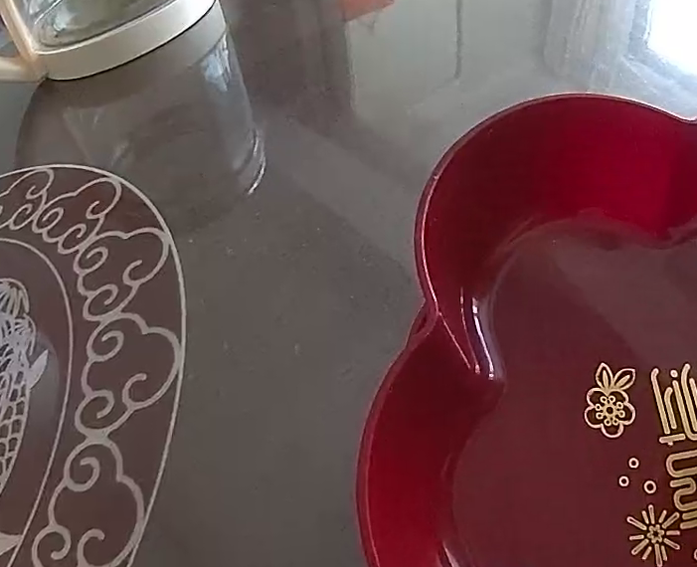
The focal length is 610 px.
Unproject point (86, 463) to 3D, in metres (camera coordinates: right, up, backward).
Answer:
(-0.101, -0.061, -0.210)

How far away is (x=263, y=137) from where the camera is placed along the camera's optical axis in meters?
0.306

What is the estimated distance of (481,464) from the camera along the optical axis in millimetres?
146

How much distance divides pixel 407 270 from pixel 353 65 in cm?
15.8

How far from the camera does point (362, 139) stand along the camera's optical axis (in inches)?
11.57

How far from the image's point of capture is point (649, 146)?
0.546 feet

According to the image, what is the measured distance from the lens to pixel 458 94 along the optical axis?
31.0 centimetres

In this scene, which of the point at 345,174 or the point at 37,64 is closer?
the point at 345,174

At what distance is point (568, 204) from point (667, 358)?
5.5 centimetres

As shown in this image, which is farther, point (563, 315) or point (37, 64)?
point (37, 64)

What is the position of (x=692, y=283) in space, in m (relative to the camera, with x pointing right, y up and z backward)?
(0.101, 0.004, -0.163)

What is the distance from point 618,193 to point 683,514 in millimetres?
97

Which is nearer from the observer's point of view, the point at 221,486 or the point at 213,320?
the point at 221,486

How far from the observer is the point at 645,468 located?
5.43 inches

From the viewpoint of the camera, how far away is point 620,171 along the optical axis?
0.171m

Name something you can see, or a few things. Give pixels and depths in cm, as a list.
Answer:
- red flower-shaped plate [674, 438]: 14.0 cm
- counter [346, 179]: 27.7 cm

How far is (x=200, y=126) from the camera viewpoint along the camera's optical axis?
32.2cm

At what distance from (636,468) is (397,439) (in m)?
0.064
